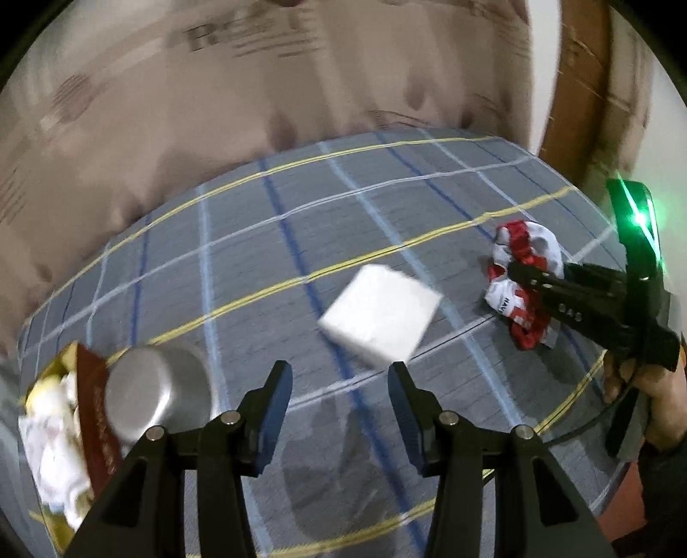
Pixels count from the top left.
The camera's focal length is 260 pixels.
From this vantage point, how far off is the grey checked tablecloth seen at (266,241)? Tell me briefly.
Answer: 28.6 cm.
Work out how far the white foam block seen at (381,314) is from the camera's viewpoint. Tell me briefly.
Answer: Roughly 18.3 cm.
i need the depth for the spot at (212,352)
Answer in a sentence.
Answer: The camera is 21.2 cm from the spot at (212,352).
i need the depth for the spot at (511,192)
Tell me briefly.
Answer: Depth: 31.5 cm.
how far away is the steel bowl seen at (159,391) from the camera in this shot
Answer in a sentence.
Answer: I'd say 15.3 cm.
